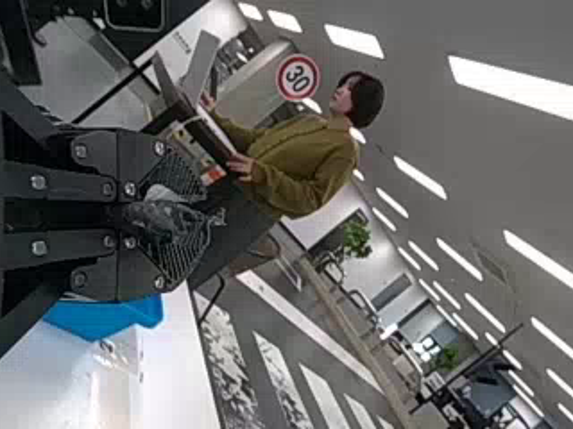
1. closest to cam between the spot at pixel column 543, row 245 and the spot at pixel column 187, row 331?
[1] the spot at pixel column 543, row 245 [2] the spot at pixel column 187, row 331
[2]
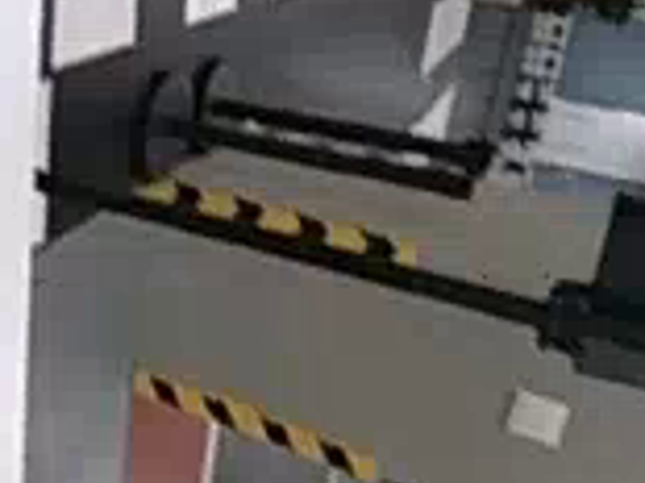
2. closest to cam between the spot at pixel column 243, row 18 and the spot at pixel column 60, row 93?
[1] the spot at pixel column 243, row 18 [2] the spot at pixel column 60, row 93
[2]
